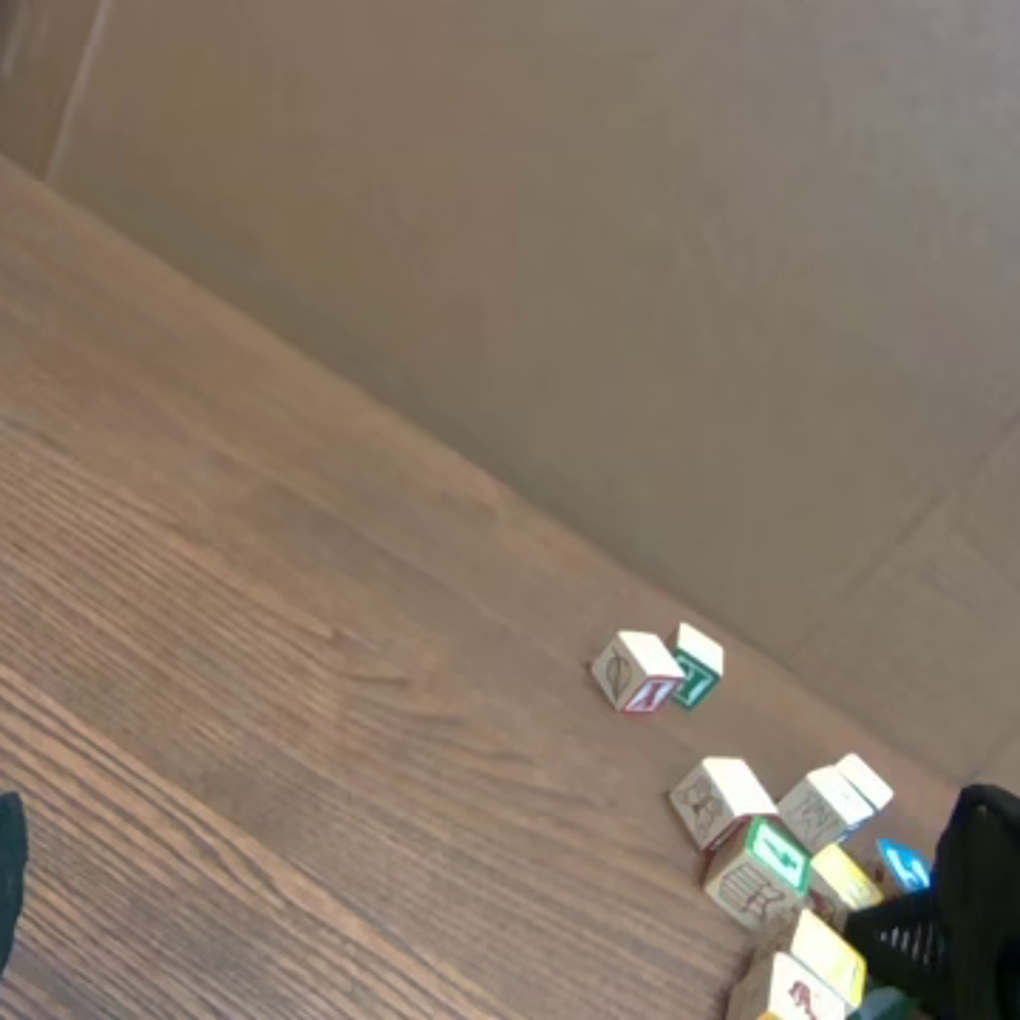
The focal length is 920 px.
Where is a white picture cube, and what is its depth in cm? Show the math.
Position in the image: (641, 675)
Endpoints: (610, 645), (664, 699)
Size in pixels = sqrt((664 - 610)**2 + (699 - 645)**2) = 76 px
Real size ~ 3.9 cm
Distance = focal length * real size / size in pixels = 920 * 3.9 / 76 = 47.2 cm
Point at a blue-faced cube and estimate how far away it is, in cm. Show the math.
Position in the image: (698, 650)
Endpoints: (698, 630), (698, 704)
Size in pixels = 704 - 630 = 74 px
Real size ~ 4.1 cm
Distance = focal length * real size / size in pixels = 920 * 4.1 / 74 = 51.0 cm
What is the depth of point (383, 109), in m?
0.603
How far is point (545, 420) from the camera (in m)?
0.634
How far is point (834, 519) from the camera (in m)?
0.594
